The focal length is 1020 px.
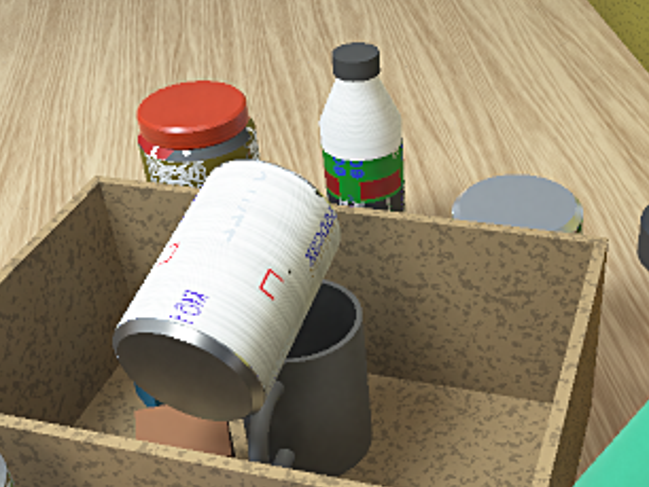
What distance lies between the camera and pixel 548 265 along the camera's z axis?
0.54 metres

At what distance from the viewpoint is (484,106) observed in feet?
3.00

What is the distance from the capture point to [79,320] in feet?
2.00

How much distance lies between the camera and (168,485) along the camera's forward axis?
43.1cm

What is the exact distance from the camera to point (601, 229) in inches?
29.15
